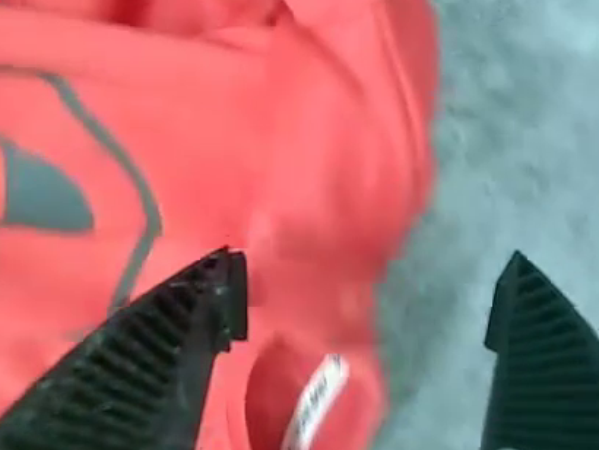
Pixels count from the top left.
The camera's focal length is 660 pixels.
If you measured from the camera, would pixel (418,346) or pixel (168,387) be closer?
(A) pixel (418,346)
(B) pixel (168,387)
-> B
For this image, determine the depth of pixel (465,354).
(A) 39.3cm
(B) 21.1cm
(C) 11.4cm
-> B
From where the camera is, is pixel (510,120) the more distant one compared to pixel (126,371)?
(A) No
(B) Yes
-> B
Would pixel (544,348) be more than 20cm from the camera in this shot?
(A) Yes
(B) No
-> B
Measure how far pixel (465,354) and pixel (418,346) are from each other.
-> 1.5cm
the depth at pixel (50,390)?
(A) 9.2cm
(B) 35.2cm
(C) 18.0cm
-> A
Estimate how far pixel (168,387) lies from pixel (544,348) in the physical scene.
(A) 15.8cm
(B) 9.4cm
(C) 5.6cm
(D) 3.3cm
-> C
